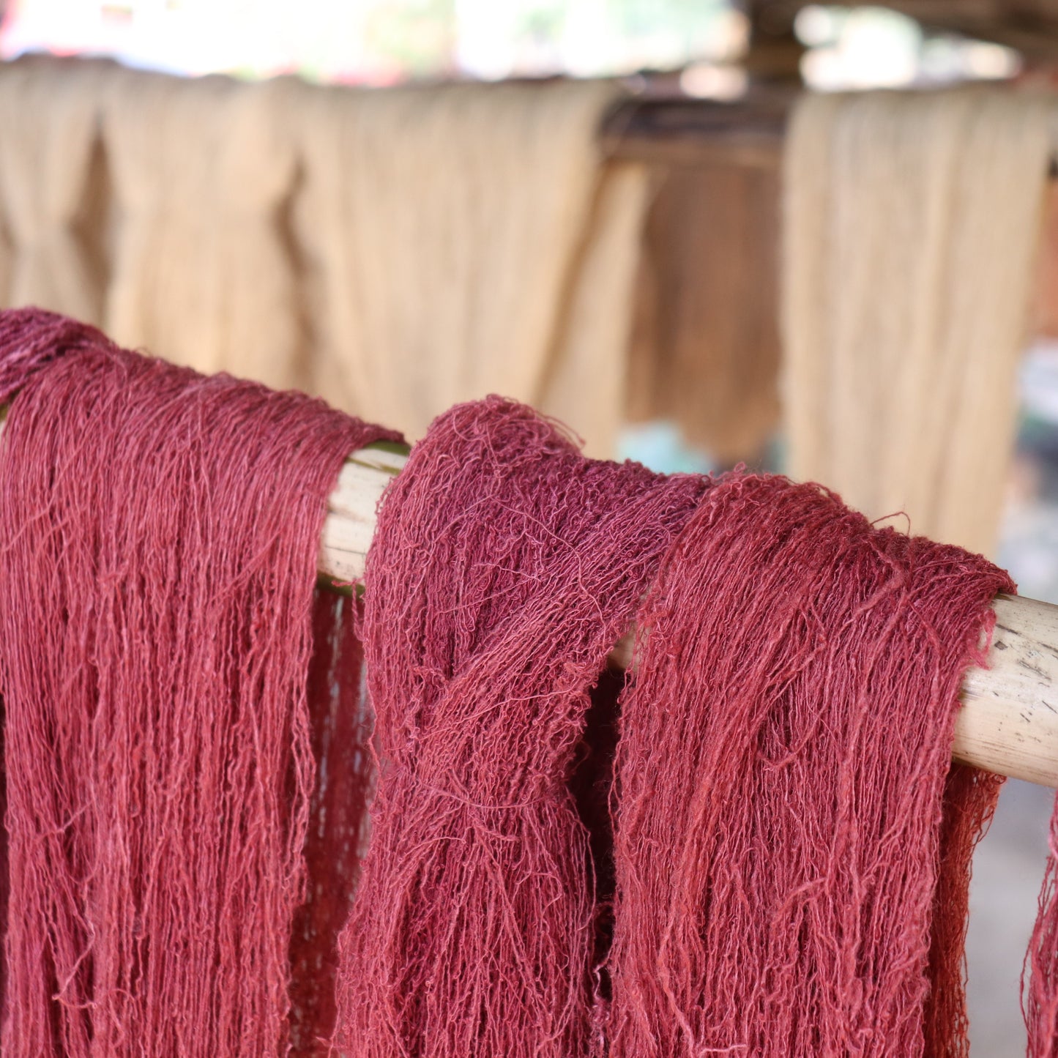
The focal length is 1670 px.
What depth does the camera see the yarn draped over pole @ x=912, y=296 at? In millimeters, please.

1194

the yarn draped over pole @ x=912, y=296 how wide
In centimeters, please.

17.7

